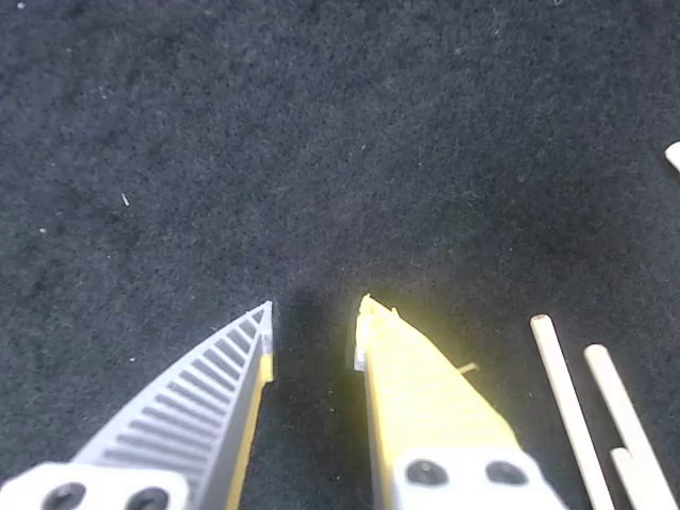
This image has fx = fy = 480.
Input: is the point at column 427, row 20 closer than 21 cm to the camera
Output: yes
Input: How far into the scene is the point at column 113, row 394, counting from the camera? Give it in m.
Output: 0.129 m
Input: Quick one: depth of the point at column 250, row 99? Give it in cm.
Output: 13.1 cm
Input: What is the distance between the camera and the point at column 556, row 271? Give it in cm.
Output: 14.2 cm
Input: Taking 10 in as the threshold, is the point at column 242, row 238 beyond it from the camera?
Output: no
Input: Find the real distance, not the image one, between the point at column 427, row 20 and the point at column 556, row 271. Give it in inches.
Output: 3.2 in
